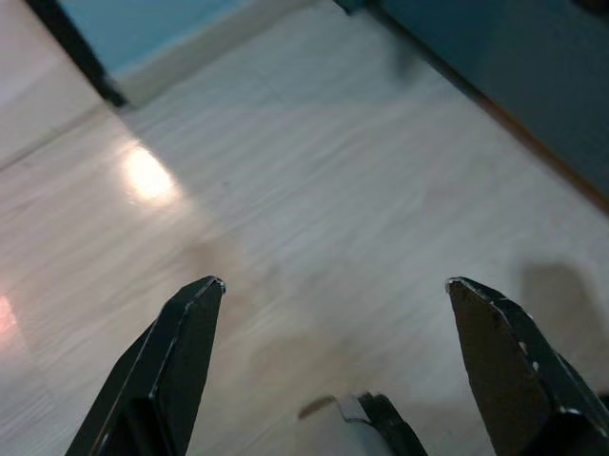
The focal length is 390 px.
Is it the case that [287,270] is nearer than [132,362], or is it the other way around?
[132,362]

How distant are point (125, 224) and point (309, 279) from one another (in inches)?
12.00

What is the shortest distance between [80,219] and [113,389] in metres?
0.638

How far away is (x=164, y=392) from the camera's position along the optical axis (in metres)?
0.069

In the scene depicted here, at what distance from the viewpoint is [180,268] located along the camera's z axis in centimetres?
57.9

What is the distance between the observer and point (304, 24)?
2.645ft

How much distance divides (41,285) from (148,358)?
0.626 metres

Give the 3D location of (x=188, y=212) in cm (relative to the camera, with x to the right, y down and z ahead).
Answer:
(-18.8, -2.5, 61.3)

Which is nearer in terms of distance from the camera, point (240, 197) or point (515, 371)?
point (515, 371)

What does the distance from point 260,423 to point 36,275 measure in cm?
40.1

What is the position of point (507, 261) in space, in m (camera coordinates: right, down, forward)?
(0.298, 0.050, 0.572)

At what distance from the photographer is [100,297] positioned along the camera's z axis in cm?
56.5

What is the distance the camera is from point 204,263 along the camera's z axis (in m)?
0.581

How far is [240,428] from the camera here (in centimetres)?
49.7

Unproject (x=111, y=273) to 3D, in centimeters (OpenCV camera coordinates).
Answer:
(-29.4, 6.8, 57.8)

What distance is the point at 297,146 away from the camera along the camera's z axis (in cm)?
66.2

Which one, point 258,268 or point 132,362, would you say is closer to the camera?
point 132,362

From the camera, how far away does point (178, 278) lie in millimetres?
572

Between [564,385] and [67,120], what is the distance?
82.5cm

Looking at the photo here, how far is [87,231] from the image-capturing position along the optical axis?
60.5 cm

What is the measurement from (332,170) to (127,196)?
1.103 feet
